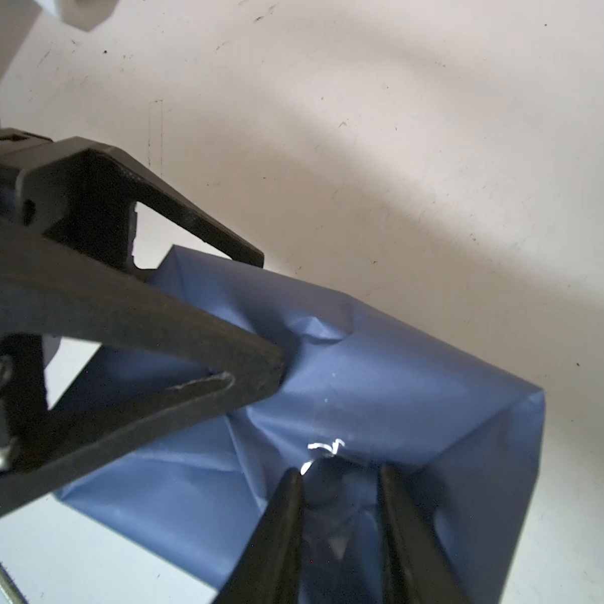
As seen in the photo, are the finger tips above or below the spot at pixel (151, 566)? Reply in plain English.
The finger tips appear above the spot at pixel (151, 566) in the photo.
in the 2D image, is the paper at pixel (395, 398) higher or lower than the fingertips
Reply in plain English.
In the 2D image, the paper at pixel (395, 398) appears higher than the fingertips.
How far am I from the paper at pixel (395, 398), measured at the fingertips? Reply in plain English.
Something like 29 mm.
